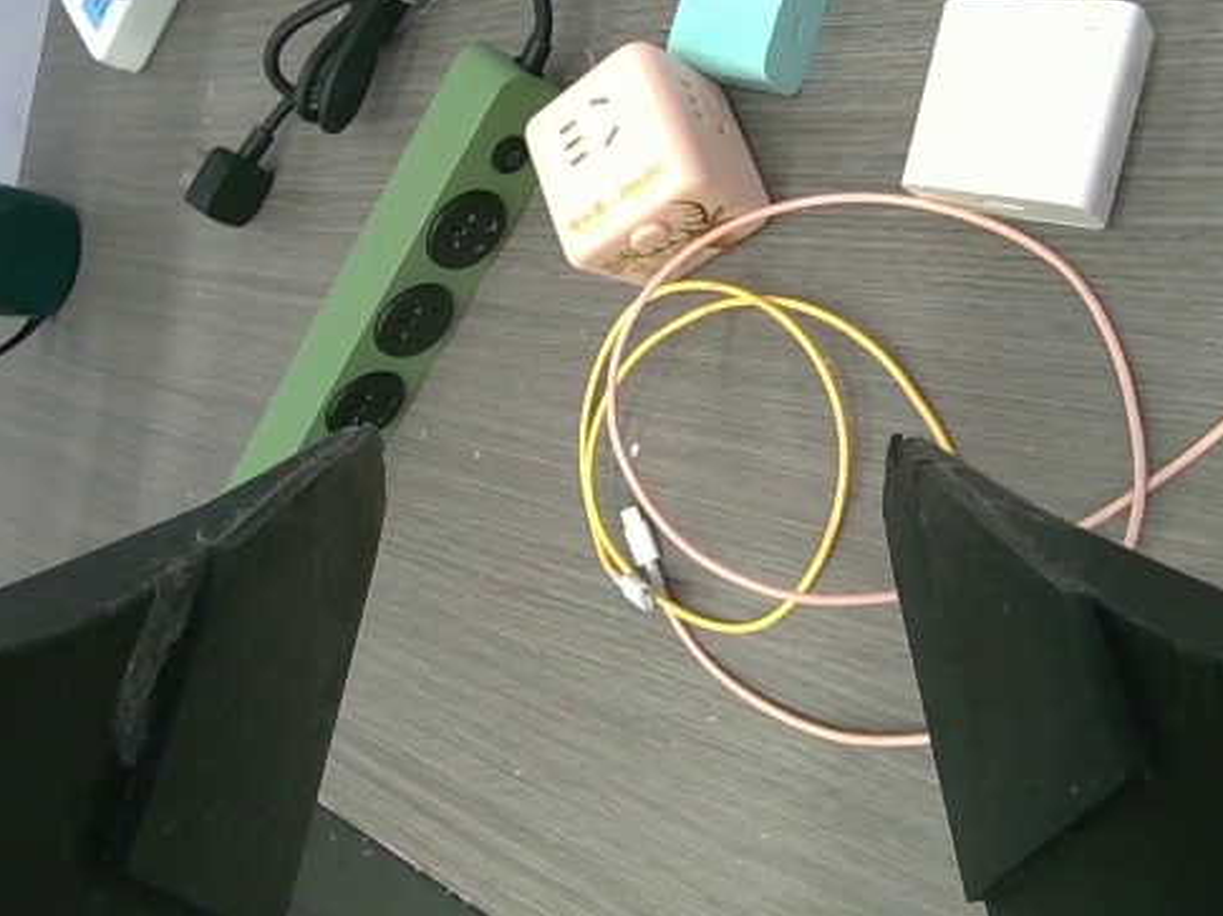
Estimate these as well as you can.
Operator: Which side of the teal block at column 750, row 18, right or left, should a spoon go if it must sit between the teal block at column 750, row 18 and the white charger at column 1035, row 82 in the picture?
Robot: right
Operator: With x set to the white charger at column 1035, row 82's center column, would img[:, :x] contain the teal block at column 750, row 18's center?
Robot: yes
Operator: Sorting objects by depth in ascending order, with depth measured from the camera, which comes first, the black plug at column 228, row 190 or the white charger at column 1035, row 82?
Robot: the white charger
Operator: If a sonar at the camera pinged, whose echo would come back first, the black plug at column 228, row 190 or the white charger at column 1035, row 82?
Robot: the white charger
